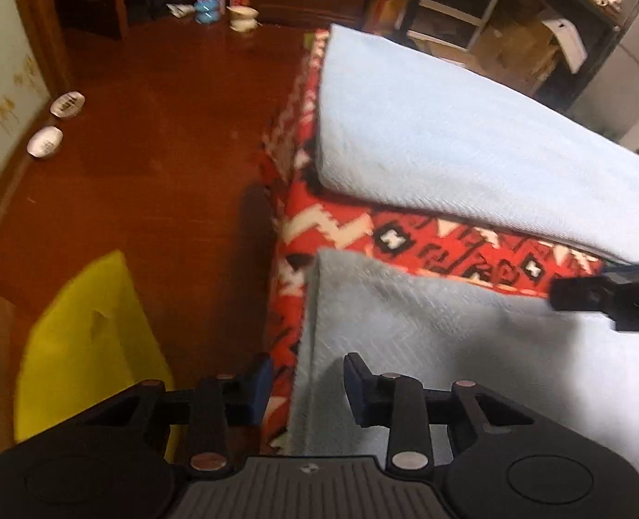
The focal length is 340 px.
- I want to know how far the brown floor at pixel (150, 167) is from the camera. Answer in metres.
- roughly 0.835 m
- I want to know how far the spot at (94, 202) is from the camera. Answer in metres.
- roughly 0.760 m
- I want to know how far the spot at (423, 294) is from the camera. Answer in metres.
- roughly 0.179 m
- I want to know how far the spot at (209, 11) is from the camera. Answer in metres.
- roughly 1.234 m
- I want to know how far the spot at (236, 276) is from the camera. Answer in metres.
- roughly 0.739 m
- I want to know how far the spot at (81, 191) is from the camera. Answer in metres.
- roughly 0.766 m
